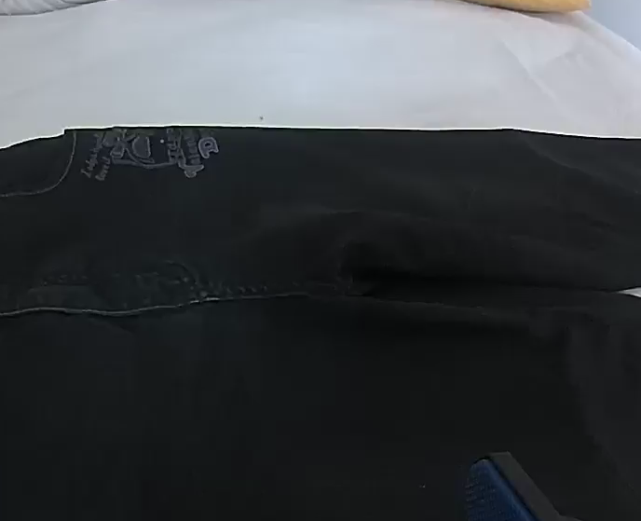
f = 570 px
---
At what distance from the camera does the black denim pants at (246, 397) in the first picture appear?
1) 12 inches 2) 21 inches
1) 12 inches
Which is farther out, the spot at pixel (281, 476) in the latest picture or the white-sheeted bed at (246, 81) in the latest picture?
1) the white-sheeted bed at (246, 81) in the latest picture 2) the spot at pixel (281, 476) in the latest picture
1) the white-sheeted bed at (246, 81) in the latest picture
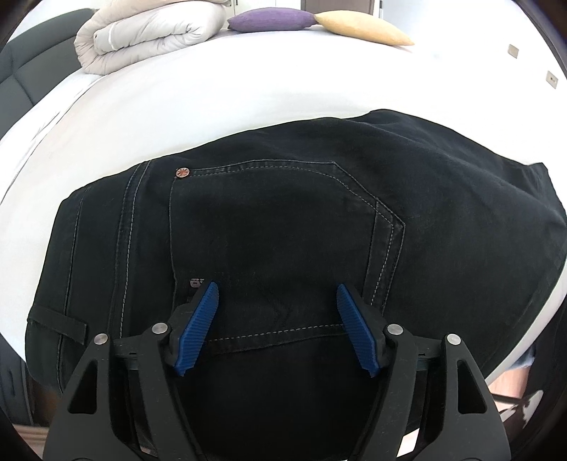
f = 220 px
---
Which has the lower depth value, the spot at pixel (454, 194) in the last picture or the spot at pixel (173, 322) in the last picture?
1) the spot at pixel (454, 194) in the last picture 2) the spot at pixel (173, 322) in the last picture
2) the spot at pixel (173, 322) in the last picture
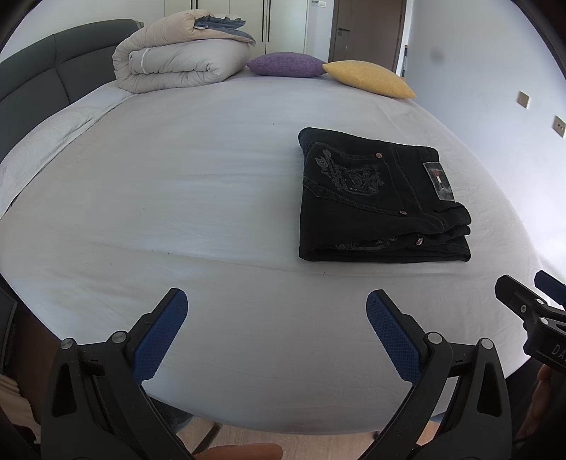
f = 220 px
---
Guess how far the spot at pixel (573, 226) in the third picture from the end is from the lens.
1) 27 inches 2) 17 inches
2) 17 inches
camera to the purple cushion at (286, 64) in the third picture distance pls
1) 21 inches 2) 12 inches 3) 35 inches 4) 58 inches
3) 35 inches
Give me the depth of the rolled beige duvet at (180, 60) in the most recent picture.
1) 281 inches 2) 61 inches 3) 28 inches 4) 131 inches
3) 28 inches
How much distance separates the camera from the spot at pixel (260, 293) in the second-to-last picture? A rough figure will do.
5 inches
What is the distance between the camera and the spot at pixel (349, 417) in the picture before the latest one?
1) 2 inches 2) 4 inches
2) 4 inches
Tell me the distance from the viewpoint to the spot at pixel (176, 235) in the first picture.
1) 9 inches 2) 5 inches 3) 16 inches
3) 16 inches
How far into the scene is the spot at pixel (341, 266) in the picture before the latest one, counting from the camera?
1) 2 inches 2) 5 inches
2) 5 inches
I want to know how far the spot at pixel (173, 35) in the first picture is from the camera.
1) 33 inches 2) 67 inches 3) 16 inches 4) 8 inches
1) 33 inches
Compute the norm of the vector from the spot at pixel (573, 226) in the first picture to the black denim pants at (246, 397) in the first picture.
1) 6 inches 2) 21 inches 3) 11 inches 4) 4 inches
3) 11 inches
